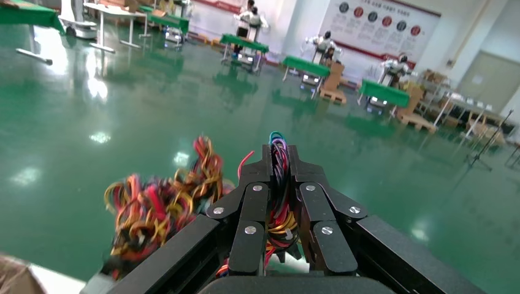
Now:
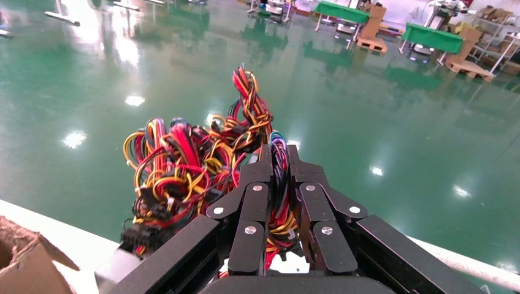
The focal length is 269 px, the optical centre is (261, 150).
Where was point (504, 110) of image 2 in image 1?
[446, 158]
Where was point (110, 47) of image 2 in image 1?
[80, 86]
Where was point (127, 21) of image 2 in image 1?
[101, 62]
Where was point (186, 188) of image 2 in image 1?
[153, 230]
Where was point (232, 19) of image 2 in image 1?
[206, 66]
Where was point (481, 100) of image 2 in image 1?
[427, 148]
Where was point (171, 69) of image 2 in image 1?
[143, 110]
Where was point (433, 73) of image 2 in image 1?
[387, 123]
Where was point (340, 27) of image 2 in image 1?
[305, 79]
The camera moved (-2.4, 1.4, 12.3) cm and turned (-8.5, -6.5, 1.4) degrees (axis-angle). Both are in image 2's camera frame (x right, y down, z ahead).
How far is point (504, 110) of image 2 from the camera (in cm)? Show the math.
In image 1: (446, 158)
Lens distortion: small
With the camera's turn undone = (446, 158) rotated by (8.5, 6.5, -1.4) degrees = (497, 111)
Parallax in x = 497 - 504 = -7 px, too small to triangulate
Depth ≈ 388.7 cm
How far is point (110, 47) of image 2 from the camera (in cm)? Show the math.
In image 1: (80, 86)
Lens distortion: small
With the camera's turn undone = (80, 86) rotated by (8.5, 6.5, -1.4) degrees = (113, 52)
Parallax in y = 52 - 47 = 5 px, too small to triangulate
Depth ≈ 301.6 cm
